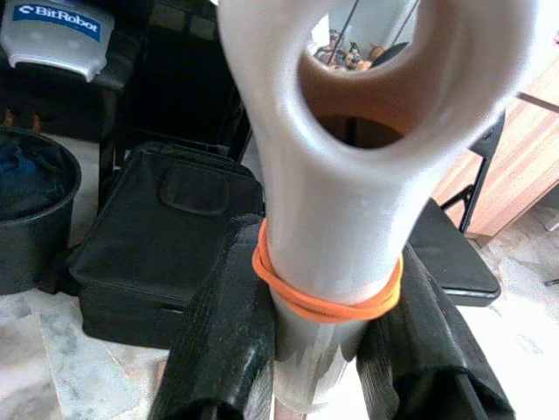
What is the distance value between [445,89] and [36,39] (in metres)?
0.79

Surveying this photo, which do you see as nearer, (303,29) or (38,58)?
(303,29)

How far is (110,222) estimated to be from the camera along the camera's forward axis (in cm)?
75.7

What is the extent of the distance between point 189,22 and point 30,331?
799 mm

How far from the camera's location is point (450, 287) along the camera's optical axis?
0.76m

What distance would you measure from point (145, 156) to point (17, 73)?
13.58 inches

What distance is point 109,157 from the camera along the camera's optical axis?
0.87 meters

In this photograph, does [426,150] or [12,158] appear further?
[12,158]

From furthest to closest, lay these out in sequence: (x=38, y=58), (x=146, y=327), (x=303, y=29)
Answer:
(x=146, y=327), (x=38, y=58), (x=303, y=29)

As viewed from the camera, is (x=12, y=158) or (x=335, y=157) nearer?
(x=335, y=157)

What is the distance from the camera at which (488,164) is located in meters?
0.95

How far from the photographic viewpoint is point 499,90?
6.0 cm

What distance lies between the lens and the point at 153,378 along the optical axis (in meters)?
0.79

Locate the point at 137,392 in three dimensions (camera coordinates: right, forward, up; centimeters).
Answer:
(-30.9, 76.3, -39.6)

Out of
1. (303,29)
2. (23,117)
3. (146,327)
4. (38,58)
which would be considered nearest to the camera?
(303,29)

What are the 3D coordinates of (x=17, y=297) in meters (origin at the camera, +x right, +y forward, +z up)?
(-0.604, 0.813, -0.204)

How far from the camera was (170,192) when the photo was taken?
88.9cm

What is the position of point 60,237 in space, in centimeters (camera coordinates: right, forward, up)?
(-49.7, 80.2, -6.7)

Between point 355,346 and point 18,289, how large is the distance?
965 millimetres

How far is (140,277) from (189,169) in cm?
37.5

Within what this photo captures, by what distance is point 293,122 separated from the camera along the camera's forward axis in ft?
0.21

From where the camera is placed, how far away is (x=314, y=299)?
0.197ft

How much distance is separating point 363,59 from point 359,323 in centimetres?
150.9
